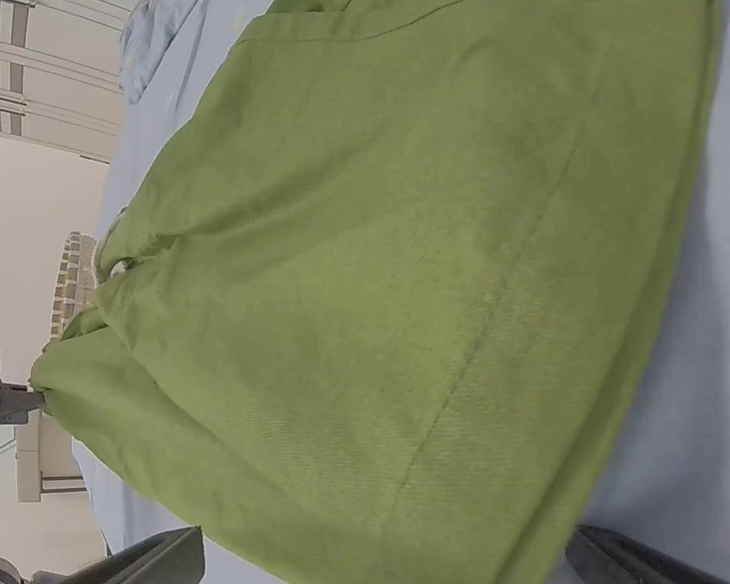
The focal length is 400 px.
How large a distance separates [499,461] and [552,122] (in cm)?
7.1

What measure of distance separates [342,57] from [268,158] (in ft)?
0.160

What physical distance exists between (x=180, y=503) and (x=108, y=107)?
213.0cm

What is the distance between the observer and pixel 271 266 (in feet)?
0.450

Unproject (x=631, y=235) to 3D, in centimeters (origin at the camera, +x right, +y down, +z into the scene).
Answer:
(4.9, -1.2, 6.6)

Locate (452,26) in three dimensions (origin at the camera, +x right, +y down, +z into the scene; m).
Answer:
(0.026, -0.082, 0.111)

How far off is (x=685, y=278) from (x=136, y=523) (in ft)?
1.388

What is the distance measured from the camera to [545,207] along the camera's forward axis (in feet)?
0.248

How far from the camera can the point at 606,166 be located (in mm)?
71

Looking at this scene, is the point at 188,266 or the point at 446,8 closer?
the point at 446,8

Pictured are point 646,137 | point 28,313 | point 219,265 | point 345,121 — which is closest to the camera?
point 646,137

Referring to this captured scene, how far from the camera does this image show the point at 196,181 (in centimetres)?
18.6

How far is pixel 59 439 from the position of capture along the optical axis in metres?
2.458

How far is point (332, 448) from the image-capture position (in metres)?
0.091

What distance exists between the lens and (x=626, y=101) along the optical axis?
0.073 meters

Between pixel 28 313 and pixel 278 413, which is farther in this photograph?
pixel 28 313

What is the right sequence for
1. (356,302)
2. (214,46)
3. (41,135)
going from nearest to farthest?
(356,302)
(214,46)
(41,135)

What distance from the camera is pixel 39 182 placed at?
2.037m

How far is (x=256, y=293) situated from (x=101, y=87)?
2031 millimetres

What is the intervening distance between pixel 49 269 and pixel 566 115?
2.968m

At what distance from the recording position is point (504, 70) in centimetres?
9.0

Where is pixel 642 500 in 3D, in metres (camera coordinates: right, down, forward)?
(0.050, 0.036, 0.056)
